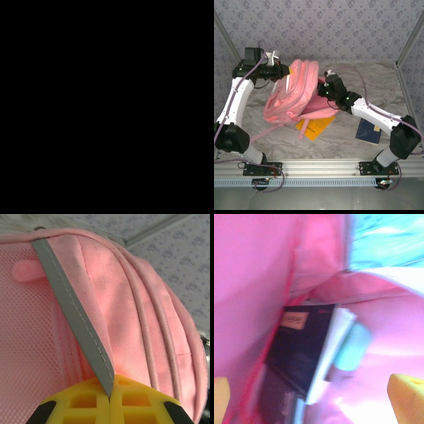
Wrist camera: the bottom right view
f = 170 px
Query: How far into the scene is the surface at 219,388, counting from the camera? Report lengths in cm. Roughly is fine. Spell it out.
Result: eight centimetres
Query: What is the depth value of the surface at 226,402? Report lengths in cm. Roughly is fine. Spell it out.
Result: nine centimetres
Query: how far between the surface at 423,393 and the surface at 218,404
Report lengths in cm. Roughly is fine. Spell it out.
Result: nine centimetres
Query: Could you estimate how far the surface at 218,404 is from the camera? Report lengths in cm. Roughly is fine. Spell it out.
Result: eight centimetres
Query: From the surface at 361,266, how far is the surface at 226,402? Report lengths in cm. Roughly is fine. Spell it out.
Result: forty centimetres
